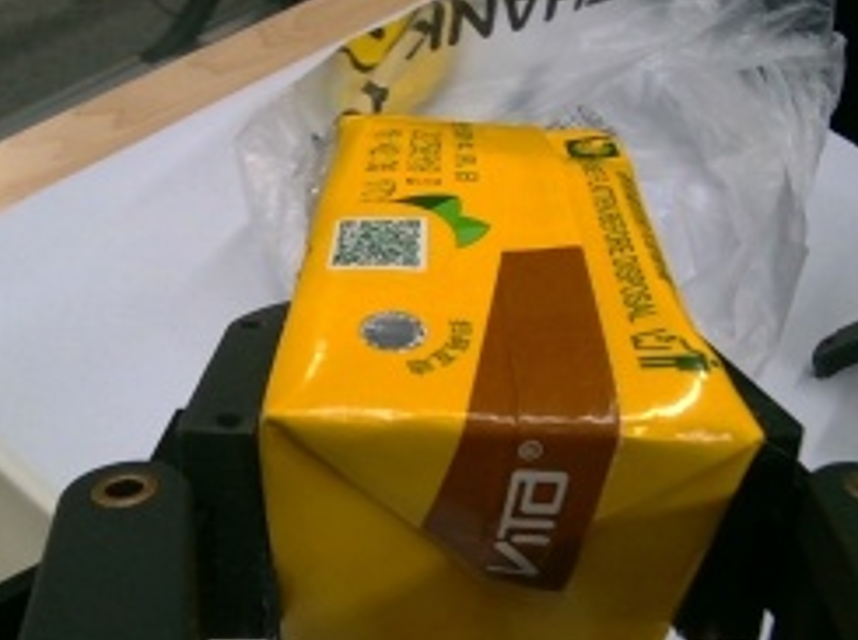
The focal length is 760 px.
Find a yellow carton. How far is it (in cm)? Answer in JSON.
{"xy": [513, 435], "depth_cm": 6.6}
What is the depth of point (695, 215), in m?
0.42
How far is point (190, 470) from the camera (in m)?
0.08
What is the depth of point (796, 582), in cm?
7.4
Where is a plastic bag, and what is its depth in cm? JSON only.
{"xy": [639, 47], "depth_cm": 41.9}
